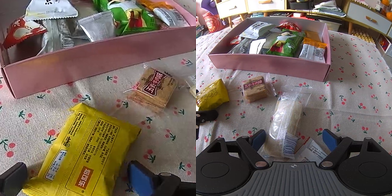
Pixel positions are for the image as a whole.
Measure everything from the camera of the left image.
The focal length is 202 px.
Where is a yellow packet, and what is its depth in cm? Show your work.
Position in the image: (83, 164)
Edges: (50, 148), (118, 173)
Span in pixels = sqrt((118 - 50)**2 + (173 - 148)**2) = 72 px
Physical span ~ 5.2 cm
Depth = focal length * physical span / span in pixels = 202 * 5.2 / 72 = 14.6 cm
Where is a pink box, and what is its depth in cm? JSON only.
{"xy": [98, 57], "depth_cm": 18.7}
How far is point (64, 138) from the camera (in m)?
0.148
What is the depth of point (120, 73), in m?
0.211
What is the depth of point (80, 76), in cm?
20.1
